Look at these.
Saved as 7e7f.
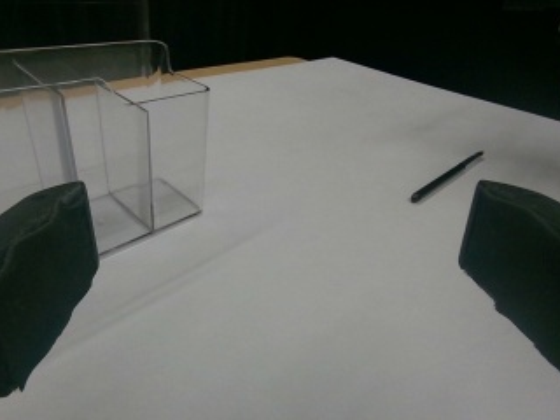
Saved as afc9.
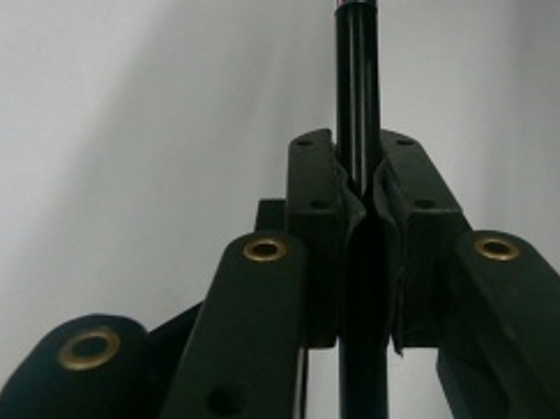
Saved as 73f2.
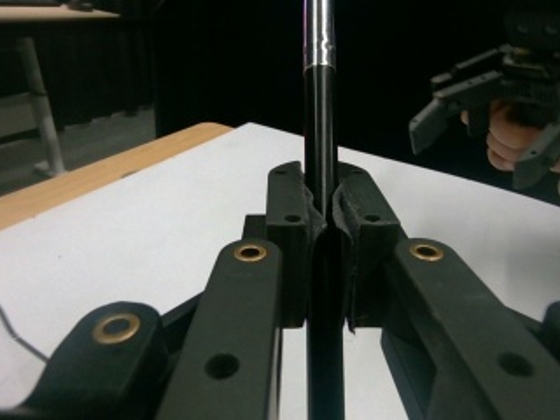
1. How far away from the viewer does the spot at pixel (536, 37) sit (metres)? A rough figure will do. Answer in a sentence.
Measured from the camera, the spot at pixel (536, 37) is 0.26 m away.
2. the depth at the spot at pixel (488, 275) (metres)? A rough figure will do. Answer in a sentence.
The camera's distance to the spot at pixel (488, 275) comes out to 0.36 m.
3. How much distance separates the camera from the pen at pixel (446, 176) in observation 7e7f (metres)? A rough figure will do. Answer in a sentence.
Measured from the camera, the pen at pixel (446, 176) in observation 7e7f is 0.36 m away.
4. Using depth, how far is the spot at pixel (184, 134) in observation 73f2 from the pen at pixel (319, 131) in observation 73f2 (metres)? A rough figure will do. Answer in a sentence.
The distance of the spot at pixel (184, 134) in observation 73f2 from the pen at pixel (319, 131) in observation 73f2 is about 0.60 m.
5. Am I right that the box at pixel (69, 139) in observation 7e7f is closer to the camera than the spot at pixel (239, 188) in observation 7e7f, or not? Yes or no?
yes
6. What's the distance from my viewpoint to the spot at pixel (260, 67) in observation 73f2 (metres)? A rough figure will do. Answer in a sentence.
The spot at pixel (260, 67) in observation 73f2 sits 1.17 m from the camera.
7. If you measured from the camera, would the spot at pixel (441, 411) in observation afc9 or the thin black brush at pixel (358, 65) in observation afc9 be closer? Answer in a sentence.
Looking at the spot at pixel (441, 411) in observation afc9 and the thin black brush at pixel (358, 65) in observation afc9, what sits nearer the lens is the thin black brush at pixel (358, 65) in observation afc9.
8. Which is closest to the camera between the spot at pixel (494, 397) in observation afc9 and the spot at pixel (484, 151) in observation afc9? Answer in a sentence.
In the depth comparison of the spot at pixel (494, 397) in observation afc9 and the spot at pixel (484, 151) in observation afc9, the closer one is the spot at pixel (494, 397) in observation afc9.
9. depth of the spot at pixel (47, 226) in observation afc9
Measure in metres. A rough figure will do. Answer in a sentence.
The spot at pixel (47, 226) in observation afc9 sits 0.19 m from the camera.
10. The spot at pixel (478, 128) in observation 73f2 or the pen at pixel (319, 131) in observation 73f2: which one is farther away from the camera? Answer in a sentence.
For the spot at pixel (478, 128) in observation 73f2 versus the pen at pixel (319, 131) in observation 73f2, the deeper object is the spot at pixel (478, 128) in observation 73f2.
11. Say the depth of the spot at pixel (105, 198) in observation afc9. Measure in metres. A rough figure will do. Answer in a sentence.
The scene depth at the spot at pixel (105, 198) in observation afc9 is 0.19 m.
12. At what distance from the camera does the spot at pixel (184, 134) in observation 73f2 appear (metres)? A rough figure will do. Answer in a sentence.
The spot at pixel (184, 134) in observation 73f2 is at a depth of 0.67 m.
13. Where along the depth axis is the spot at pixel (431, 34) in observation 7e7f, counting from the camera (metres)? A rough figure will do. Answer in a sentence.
The estimated depth of the spot at pixel (431, 34) in observation 7e7f from the camera is 0.98 m.
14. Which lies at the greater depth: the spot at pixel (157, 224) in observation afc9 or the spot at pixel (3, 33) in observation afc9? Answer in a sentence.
Given the spot at pixel (157, 224) in observation afc9 and the spot at pixel (3, 33) in observation afc9, the farther one from the lens is the spot at pixel (3, 33) in observation afc9.
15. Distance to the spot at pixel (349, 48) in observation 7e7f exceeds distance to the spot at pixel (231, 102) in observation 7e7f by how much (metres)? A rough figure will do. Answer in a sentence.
Depth-wise, the spot at pixel (349, 48) in observation 7e7f exceeds the spot at pixel (231, 102) in observation 7e7f by 0.75 m.
